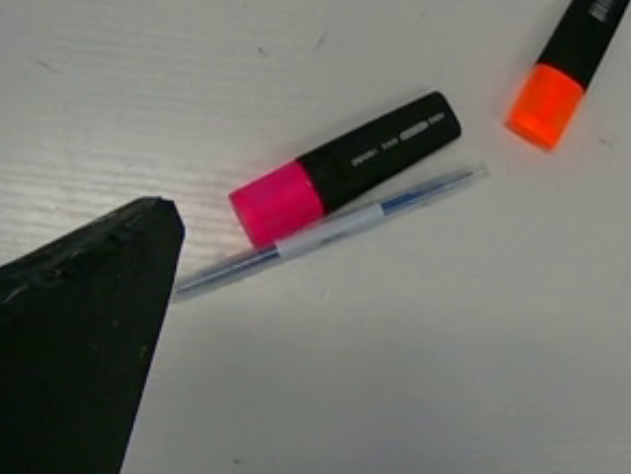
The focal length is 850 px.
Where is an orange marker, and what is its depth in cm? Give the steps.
Position in the image: (567, 67)
Edges: (552, 37), (599, 62)
Size in the image = sqrt((599 - 552)^2 + (62 - 37)^2) = 53 px
Real size ≈ 2.5 cm
Depth = focal length * real size / size in the image = 850 * 2.5 / 53 = 40.1 cm
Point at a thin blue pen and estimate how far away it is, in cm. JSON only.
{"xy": [352, 220], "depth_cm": 36.7}
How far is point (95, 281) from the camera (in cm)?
11.7
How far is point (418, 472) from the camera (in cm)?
35.9
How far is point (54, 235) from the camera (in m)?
0.342
